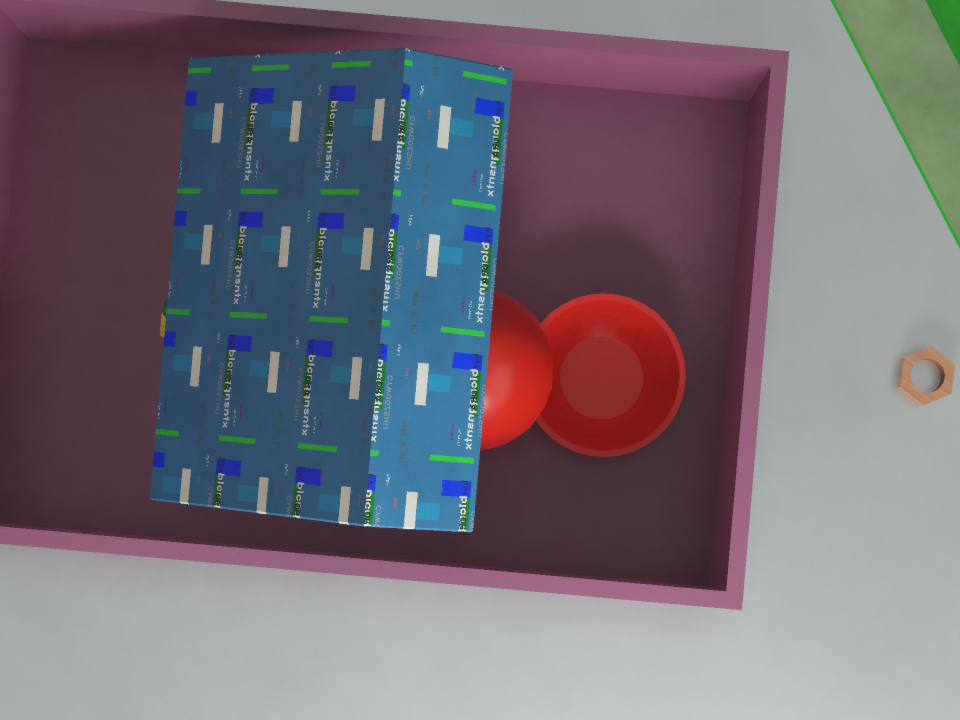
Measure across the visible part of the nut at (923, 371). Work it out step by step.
True size ~ 2.5 cm
Edges: (916, 352), (935, 399)
Apparent size = sqrt((935 - 916)**2 + (399 - 352)**2) = 51 px
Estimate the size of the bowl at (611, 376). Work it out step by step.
True size ~ 7.9 cm
Edges: (608, 456), (615, 294)
Apparent size = sqrt((615 - 608)**2 + (456 - 294)**2) = 162 px
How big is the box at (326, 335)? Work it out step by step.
True size ~ 20.5 cm
Edges: (310, 519), (351, 50)
Apparent size = sqrt((351 - 310)**2 + (519 - 50)**2) = 471 px
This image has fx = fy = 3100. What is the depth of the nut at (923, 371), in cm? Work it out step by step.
Distance = focal length * true size / apparent size = 3100 * 2.5 / 51 = 152.0 cm
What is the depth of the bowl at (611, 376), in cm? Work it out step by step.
Distance = focal length * true size / apparent size = 3100 * 7.9 / 162 = 151.2 cm
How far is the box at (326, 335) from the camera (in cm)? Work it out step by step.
Distance = focal length * true size / apparent size = 3100 * 20.5 / 471 = 134.9 cm
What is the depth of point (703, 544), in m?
1.54
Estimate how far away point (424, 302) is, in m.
1.34
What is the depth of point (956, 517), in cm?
154.9
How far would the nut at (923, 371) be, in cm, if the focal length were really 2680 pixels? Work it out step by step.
Distance = focal length * true size / apparent size = 2680 * 2.5 / 51 = 131.4 cm
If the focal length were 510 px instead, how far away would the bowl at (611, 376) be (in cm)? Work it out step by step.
Distance = focal length * true size / apparent size = 510 * 7.9 / 162 = 24.9 cm
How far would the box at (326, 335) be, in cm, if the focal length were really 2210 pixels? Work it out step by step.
Distance = focal length * true size / apparent size = 2210 * 20.5 / 471 = 96.2 cm
